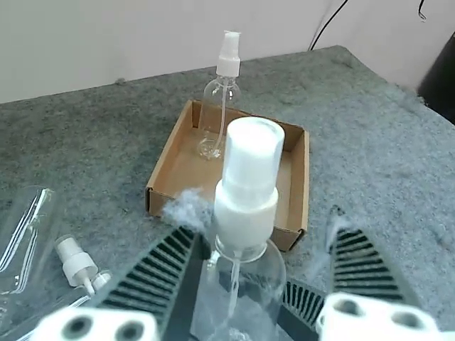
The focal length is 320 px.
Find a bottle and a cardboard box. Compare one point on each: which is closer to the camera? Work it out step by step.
Bottle: at (222, 92), depth ≈ 34.1 cm
Cardboard box: at (180, 170), depth ≈ 37.5 cm
Depths: 34.1 < 37.5
Closer: bottle
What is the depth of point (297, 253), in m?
0.32
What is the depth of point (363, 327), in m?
0.07
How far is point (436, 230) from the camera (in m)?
0.37
